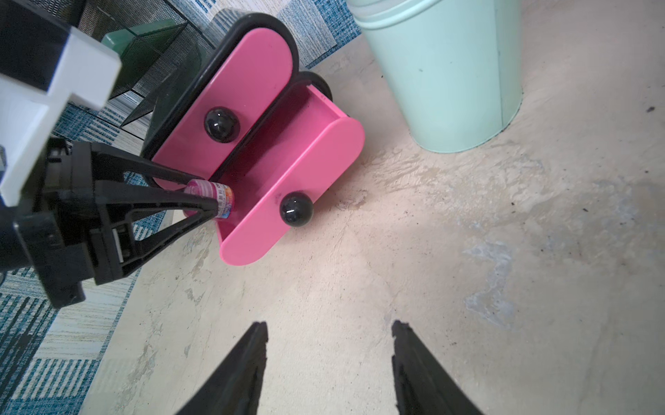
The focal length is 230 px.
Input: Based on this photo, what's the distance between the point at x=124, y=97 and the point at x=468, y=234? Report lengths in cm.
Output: approx. 92.7 centimetres
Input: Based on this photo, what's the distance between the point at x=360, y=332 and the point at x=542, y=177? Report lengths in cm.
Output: approx. 19.7 centimetres
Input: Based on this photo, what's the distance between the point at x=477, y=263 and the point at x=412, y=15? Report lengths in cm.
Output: approx. 17.4 centimetres
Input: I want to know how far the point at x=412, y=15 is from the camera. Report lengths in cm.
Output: approx. 14.3 centimetres
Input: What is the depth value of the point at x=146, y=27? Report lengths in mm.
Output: approx. 436 millimetres
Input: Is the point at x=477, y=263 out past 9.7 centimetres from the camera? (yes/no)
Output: yes
